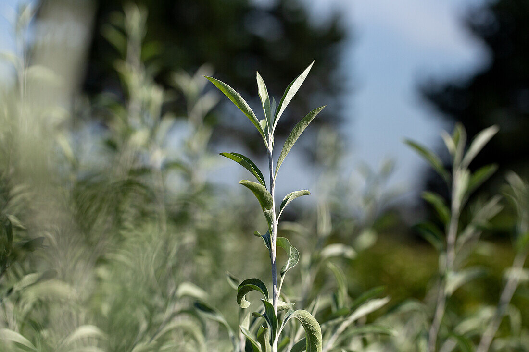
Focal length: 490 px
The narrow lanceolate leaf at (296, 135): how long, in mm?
60

